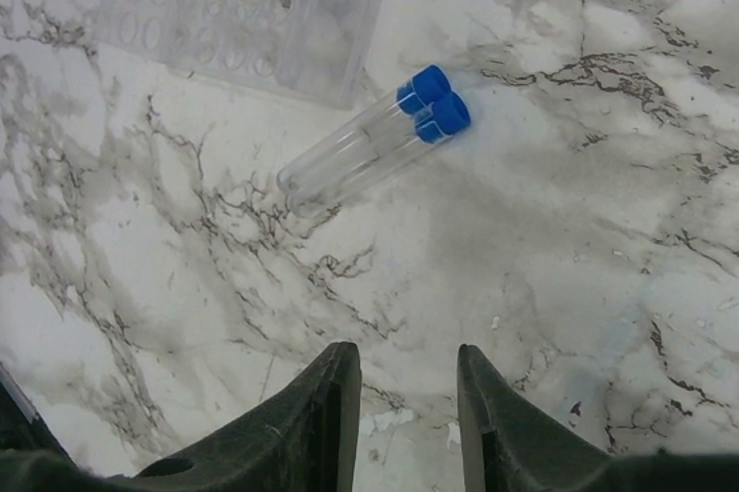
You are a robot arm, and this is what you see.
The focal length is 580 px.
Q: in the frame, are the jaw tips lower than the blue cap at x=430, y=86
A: yes
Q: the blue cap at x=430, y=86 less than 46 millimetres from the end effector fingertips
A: no
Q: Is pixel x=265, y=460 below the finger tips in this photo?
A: yes
